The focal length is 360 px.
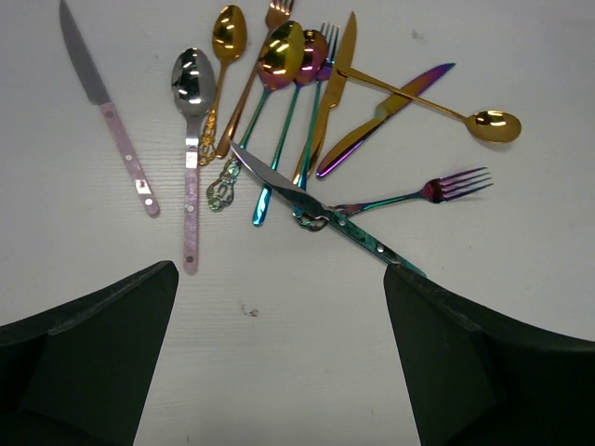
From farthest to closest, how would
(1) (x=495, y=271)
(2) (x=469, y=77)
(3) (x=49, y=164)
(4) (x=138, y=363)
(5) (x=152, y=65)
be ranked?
(2) (x=469, y=77) → (1) (x=495, y=271) → (5) (x=152, y=65) → (3) (x=49, y=164) → (4) (x=138, y=363)

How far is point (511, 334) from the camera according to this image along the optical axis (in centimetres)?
7.4

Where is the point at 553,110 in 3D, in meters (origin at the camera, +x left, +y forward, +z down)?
(-0.306, 0.422, -0.140)

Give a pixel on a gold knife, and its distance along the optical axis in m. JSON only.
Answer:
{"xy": [345, 54], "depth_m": 0.388}

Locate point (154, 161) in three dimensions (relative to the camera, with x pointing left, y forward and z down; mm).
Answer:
(130, 339, -63)

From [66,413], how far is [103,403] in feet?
0.05

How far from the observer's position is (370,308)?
1.147 ft

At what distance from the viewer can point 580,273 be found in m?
0.39

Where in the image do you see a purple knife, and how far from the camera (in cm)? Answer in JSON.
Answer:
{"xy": [386, 116], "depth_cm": 38.3}

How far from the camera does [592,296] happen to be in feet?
1.28

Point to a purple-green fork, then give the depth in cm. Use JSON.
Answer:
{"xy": [418, 195], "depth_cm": 37.6}

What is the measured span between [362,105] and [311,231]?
0.484 feet

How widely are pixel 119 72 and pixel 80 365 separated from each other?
342 millimetres

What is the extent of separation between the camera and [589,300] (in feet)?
1.28

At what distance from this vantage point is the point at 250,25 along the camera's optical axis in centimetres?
37.8

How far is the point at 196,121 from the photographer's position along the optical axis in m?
0.35

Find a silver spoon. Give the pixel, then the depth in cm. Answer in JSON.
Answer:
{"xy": [192, 79], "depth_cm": 33.2}

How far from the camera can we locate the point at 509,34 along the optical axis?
43.0cm

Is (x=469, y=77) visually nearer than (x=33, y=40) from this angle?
No

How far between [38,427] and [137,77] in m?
0.35

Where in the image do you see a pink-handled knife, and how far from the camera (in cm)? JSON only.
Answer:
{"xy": [106, 111], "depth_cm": 33.7}

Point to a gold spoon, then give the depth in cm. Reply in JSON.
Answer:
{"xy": [493, 125], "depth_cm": 38.6}

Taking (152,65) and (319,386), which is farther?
(152,65)
